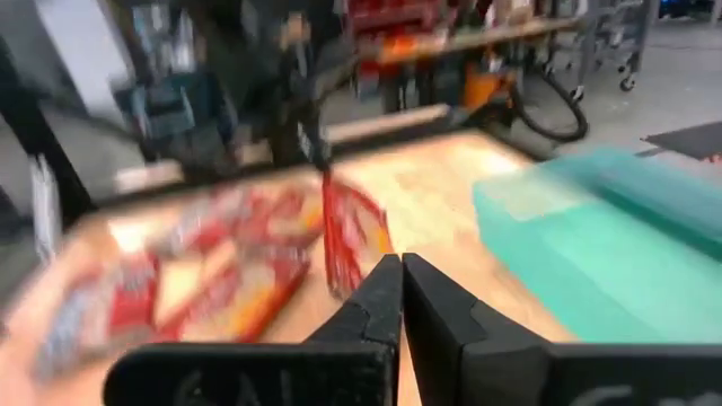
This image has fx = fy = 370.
Which is nearer to the camera, would you say: pixel <424, 264> or pixel <702, 255>?
(A) pixel <424, 264>
(B) pixel <702, 255>
=> A
Which is nearer to the camera, would you say: pixel <454, 51> or the tray at <610, 236>?
(A) pixel <454, 51>
(B) the tray at <610, 236>
=> B
Which is nearer to the camera, would you say: pixel <430, 106> or pixel <299, 84>?
(A) pixel <299, 84>
(B) pixel <430, 106>
=> A
Which is nearer to the camera, would you say: pixel <654, 54> or pixel <653, 162>?
(A) pixel <654, 54>
(B) pixel <653, 162>
=> B
Distance from pixel <702, 255> to the tray at <610, 236>?
(A) 41 mm
(B) 124 mm
(C) 71 mm
=> C
Measure pixel <653, 162> to pixel <654, 54>, straight line.
(A) 11578 mm
(B) 5249 mm
(C) 7796 mm
(D) 3535 mm
=> B
